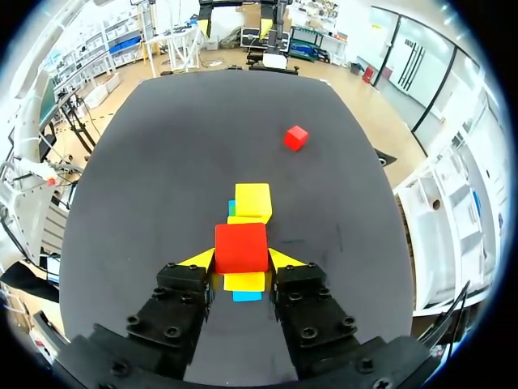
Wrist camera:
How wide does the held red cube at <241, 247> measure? About 3.3 cm, judging by the image.
